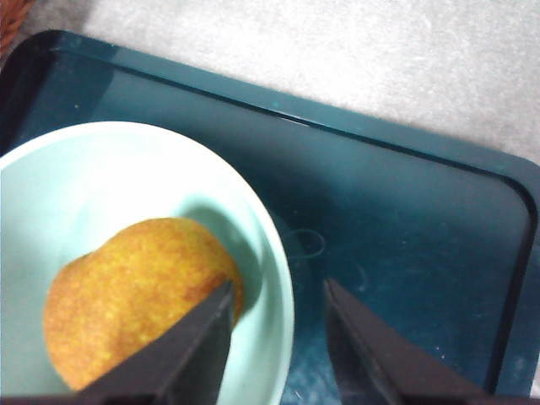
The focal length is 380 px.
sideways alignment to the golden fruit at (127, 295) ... left by 46 millimeters
